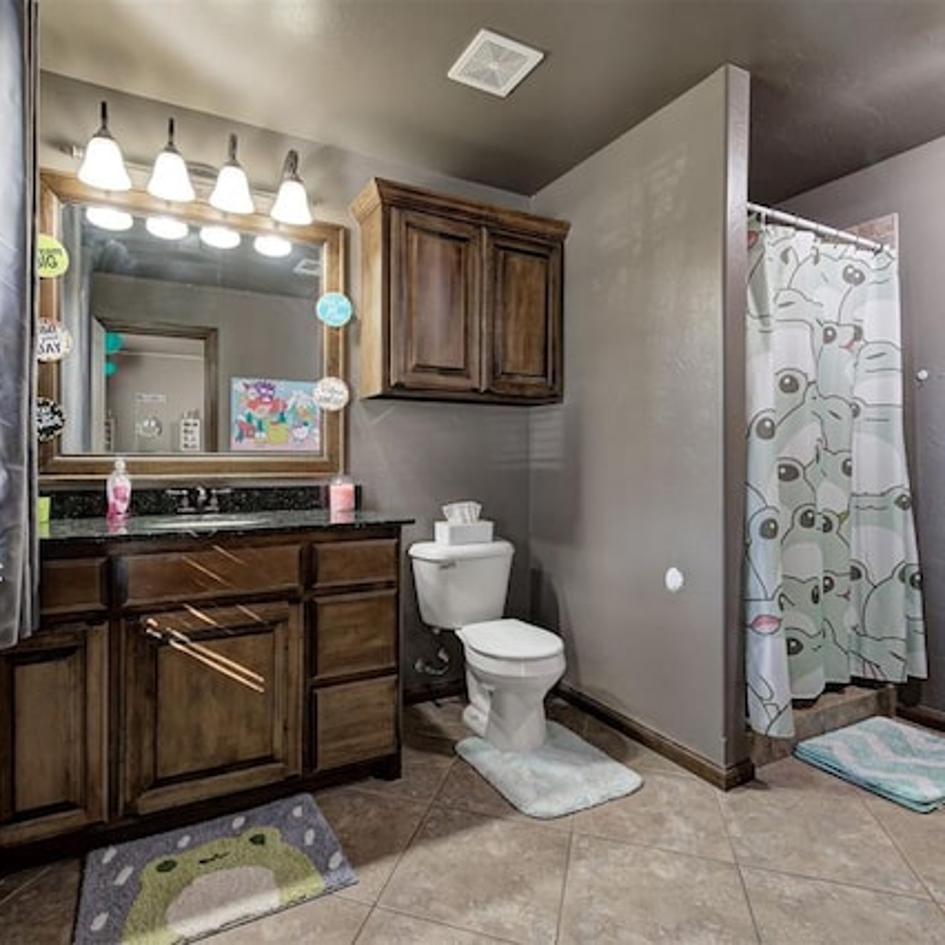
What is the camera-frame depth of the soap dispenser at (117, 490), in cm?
199.9
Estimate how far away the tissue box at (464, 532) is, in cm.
242.4
